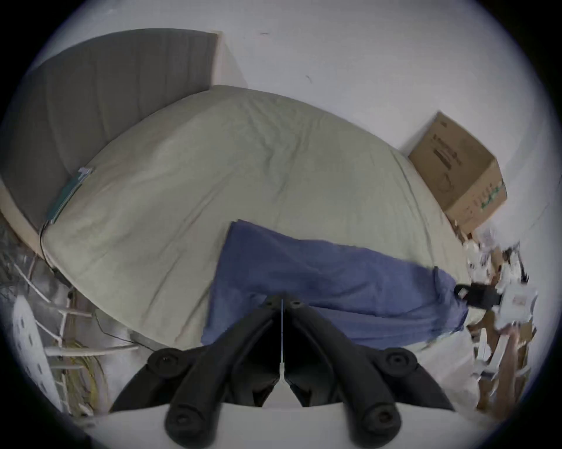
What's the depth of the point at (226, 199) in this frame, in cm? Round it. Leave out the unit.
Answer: 26
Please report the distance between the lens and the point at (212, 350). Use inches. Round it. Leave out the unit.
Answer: 2
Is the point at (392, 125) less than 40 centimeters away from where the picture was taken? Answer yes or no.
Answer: No.
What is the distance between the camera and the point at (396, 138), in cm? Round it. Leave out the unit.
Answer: 92
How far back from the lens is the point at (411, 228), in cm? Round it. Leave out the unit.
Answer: 40
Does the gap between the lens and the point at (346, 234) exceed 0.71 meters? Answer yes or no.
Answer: No.
